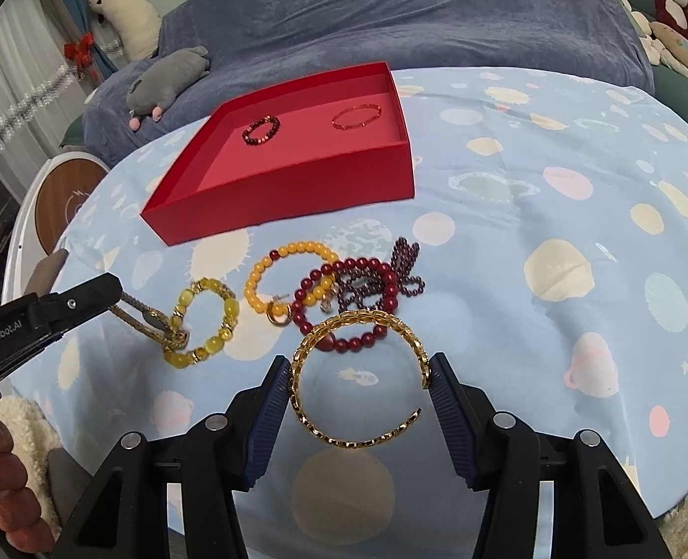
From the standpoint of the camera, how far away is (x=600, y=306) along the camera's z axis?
126 millimetres

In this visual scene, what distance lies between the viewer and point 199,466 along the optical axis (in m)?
0.06

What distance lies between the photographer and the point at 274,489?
0.13 meters

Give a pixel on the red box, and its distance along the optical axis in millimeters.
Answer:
(285,187), 216 millimeters

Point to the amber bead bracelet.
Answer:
[290, 276]

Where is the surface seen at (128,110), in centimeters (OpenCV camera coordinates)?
(-89.5, -69.8, 88.4)

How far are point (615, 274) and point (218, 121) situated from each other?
472mm

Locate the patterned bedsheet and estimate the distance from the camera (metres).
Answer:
(557, 202), 0.187 metres

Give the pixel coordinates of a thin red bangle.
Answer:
(357, 117)

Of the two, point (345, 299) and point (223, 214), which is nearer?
point (345, 299)

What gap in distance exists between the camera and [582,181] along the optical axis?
19.6 centimetres

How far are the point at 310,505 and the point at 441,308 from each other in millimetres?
128

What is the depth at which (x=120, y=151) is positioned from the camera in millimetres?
939

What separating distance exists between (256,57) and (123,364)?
1.31 m

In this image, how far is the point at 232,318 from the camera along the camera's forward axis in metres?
0.20

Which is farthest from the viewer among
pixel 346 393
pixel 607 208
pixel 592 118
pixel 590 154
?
pixel 592 118

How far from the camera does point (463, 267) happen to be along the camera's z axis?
6.98 inches

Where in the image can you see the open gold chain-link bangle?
[359, 380]

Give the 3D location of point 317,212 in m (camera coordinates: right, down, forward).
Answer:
(-0.021, -0.052, 0.237)

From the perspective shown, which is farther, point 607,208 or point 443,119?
point 443,119

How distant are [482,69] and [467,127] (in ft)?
0.78

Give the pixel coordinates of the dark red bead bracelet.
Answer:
(354, 301)

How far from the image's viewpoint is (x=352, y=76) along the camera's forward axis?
0.34m
